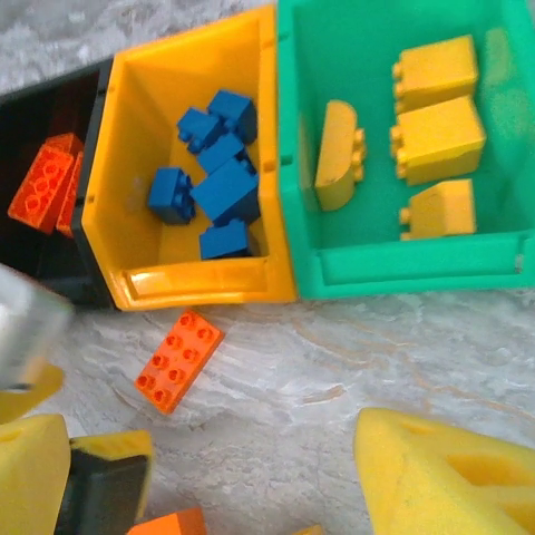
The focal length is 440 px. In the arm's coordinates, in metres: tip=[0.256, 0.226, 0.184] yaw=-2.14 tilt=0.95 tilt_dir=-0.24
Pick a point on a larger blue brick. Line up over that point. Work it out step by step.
Larger blue brick: pixel (225, 195)
Going straight down, the gripper lands at: (342, 452)
Offset right in the picture ≈ -0.045 m
Offset up in the picture ≈ 0.155 m
Picture right, in the arm's axes = (cos(yaw), sin(yaw)) = (cos(-2.14), sin(-2.14)) = (-0.539, -0.842)
Picture up, in the arm's axes = (-sin(yaw), cos(yaw)) = (0.842, -0.539)
Move = offset right × picture right + offset up × picture up = -0.045 × (-0.539, -0.842) + 0.155 × (0.842, -0.539) = (0.155, -0.046) m
Goal = tip + move = (0.256, 0.226) + (0.155, -0.046) = (0.411, 0.180) m
Distance to move = √(0.155² + (-0.046)²) = 0.162 m
Lined up before the move (within 0.02 m)? 0.162 ≥ 0.02, so no
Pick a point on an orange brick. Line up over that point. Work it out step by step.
Orange brick: pixel (166, 378)
Going straight down, the gripper lands at: (342, 452)
Offset right in the picture ≈ -0.102 m
Offset up in the picture ≈ 0.048 m
Picture right, in the arm's axes = (cos(yaw), sin(yaw)) = (cos(-2.14), sin(-2.14)) = (-0.539, -0.842)
Picture up, in the arm's axes = (-sin(yaw), cos(yaw)) = (0.842, -0.539)
Move = offset right × picture right + offset up × picture up = -0.102 × (-0.539, -0.842) + 0.048 × (0.842, -0.539) = (0.095, 0.060) m
Goal = tip + move = (0.256, 0.226) + (0.095, 0.060) = (0.351, 0.286) m
Distance to move = √(0.095² + 0.060²) = 0.112 m
Lined up before the move (within 0.02 m)? 0.112 ≥ 0.02, so no
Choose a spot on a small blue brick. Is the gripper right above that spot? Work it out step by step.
Small blue brick: pixel (172, 203)
Going straight down, the gripper lands at: (342, 452)
Offset right in the picture ≈ -0.085 m
Offset up in the picture ≈ 0.161 m
Picture right, in the arm's axes = (cos(yaw), sin(yaw)) = (cos(-2.14), sin(-2.14)) = (-0.539, -0.842)
Picture up, in the arm's axes = (-sin(yaw), cos(yaw)) = (0.842, -0.539)
Move = offset right × picture right + offset up × picture up = -0.085 × (-0.539, -0.842) + 0.161 × (0.842, -0.539) = (0.181, -0.015) m
Goal = tip + move = (0.256, 0.226) + (0.181, -0.015) = (0.437, 0.211) m
Distance to move = √(0.181² + (-0.015)²) = 0.182 m
Lined up (within 0.02 m)? 0.182 ≥ 0.02, so no
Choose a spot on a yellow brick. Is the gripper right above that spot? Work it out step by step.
Yellow brick: pixel (439, 138)
Going straight down, the gripper lands at: (342, 452)
Offset right in the picture ≈ 0.082 m
Offset up in the picture ≈ 0.157 m
Picture right, in the arm's axes = (cos(yaw), sin(yaw)) = (cos(-2.14), sin(-2.14)) = (-0.539, -0.842)
Picture up, in the arm's axes = (-sin(yaw), cos(yaw)) = (0.842, -0.539)
Move = offset right × picture right + offset up × picture up = 0.082 × (-0.539, -0.842) + 0.157 × (0.842, -0.539) = (0.088, -0.154) m
Goal = tip + move = (0.256, 0.226) + (0.088, -0.154) = (0.344, 0.072) m
Distance to move = √(0.088² + (-0.154)²) = 0.177 m
Lined up (within 0.02 m)? 0.177 ≥ 0.02, so no
